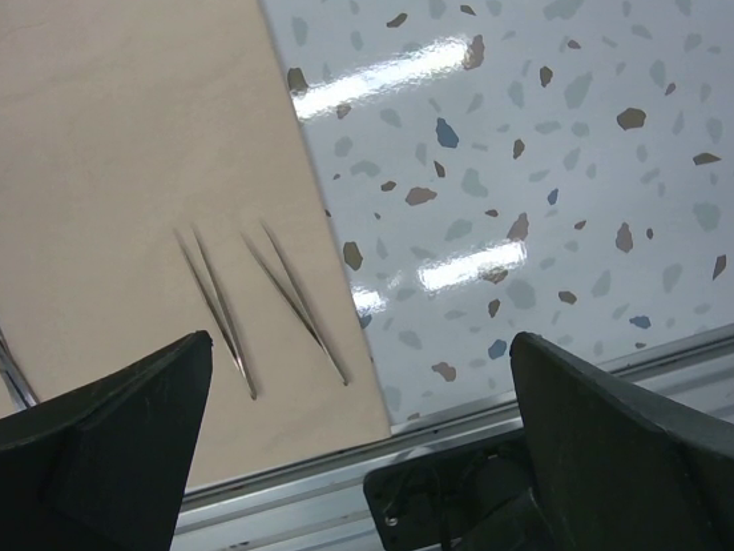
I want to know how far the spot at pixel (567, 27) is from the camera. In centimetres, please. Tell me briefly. 33.7 centimeters or so.
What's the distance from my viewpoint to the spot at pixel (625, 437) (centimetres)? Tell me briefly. Approximately 8.4 centimeters.
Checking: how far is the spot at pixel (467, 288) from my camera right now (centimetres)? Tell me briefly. Roughly 37.1 centimeters from the viewpoint.
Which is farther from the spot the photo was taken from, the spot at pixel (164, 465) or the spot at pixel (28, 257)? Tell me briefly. The spot at pixel (28, 257) is more distant.
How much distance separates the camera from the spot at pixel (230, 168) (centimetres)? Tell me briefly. About 35.0 centimeters.
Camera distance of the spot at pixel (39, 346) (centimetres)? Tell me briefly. The camera is 37.4 centimeters from the spot at pixel (39, 346).
